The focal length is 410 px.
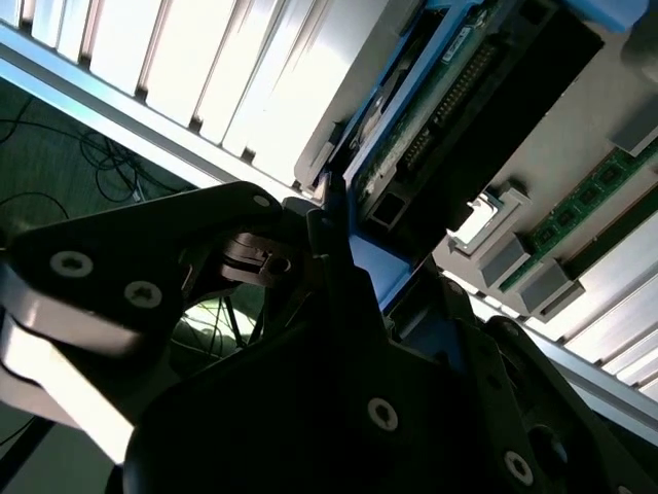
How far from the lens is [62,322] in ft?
0.211

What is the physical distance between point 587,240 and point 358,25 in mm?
199

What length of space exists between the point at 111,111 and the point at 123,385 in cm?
26.3

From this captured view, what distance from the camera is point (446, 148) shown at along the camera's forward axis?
0.112 m

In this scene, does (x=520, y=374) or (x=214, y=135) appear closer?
(x=520, y=374)

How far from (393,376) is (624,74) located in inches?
9.21

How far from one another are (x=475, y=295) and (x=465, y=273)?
0.035 meters

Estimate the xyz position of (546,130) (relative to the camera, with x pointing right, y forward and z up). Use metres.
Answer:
(0.127, 0.234, 0.067)

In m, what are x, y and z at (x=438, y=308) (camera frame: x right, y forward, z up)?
(0.032, 0.118, -0.018)

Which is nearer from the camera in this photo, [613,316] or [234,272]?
[234,272]

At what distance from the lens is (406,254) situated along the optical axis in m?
0.131

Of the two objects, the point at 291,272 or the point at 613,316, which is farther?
the point at 613,316

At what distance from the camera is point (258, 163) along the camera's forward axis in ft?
0.916

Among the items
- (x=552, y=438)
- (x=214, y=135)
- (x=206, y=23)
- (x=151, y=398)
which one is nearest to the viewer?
(x=151, y=398)

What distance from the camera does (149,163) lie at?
1.225 m

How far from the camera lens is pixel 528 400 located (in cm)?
9.9

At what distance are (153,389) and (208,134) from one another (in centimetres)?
23.5

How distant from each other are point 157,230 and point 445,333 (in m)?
0.074

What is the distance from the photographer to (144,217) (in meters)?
0.086

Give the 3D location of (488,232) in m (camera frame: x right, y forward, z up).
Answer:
(0.104, 0.262, 0.008)

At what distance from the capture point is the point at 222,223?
96 mm

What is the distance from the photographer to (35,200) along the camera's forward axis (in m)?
1.339

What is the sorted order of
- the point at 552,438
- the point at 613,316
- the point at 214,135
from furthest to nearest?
the point at 613,316 > the point at 214,135 > the point at 552,438
